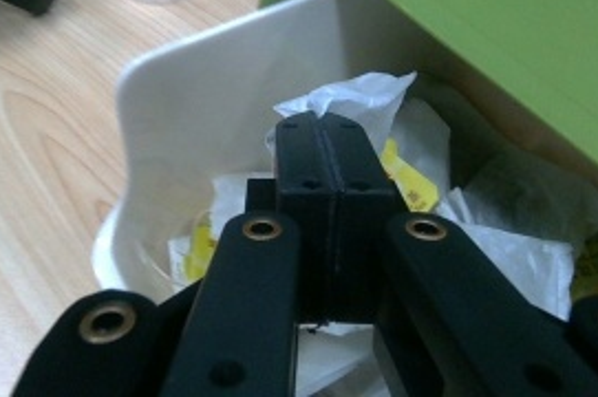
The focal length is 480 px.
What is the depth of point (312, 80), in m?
0.15
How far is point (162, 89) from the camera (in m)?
0.12
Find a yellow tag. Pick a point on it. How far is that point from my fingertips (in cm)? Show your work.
Where the fingertips would meet: pixel (304, 159), depth ≈ 11.2 cm
Yellow tag: pixel (418, 190), depth ≈ 15.0 cm
Ahead = object depth − fingertip depth = 15.0 − 11.2 = 3.8 cm
Right of the fingertips ≈ 3.9 cm
Down from the fingertips ≈ 1.2 cm
Total distance = √(ahead² + right² + down²) = √(3.8² + 3.9² + 1.2²) = 5.6 cm
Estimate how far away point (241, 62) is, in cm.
13.0
